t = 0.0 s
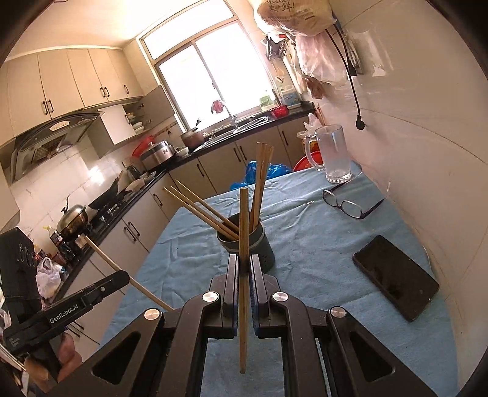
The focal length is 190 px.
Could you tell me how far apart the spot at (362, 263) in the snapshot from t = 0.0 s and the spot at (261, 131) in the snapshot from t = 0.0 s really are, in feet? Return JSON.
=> {"estimate_ft": 4.4}
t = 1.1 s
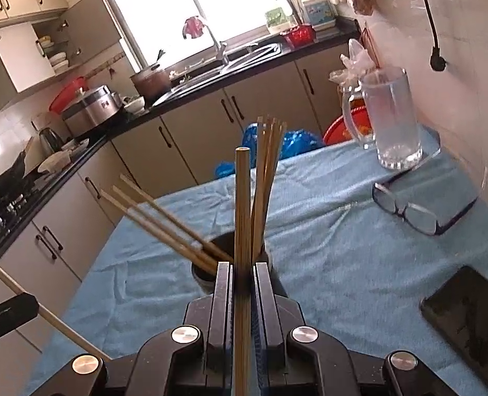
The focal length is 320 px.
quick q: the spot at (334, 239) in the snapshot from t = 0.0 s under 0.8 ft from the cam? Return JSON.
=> {"estimate": false}
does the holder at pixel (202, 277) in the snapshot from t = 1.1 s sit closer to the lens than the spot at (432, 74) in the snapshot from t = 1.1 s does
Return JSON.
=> {"estimate": true}
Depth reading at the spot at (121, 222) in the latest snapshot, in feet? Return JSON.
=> {"estimate_ft": 2.4}
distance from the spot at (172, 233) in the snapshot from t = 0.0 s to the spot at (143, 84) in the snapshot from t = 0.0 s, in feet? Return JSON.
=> {"estimate_ft": 6.9}
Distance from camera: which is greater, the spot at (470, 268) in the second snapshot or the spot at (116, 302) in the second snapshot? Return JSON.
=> {"estimate": "spot at (116, 302) in the second snapshot"}
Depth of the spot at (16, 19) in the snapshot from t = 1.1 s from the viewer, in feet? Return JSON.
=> {"estimate_ft": 4.2}
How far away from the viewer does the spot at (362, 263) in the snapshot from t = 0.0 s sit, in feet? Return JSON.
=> {"estimate_ft": 0.8}
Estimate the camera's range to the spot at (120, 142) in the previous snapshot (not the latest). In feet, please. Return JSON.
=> {"estimate_ft": 4.7}
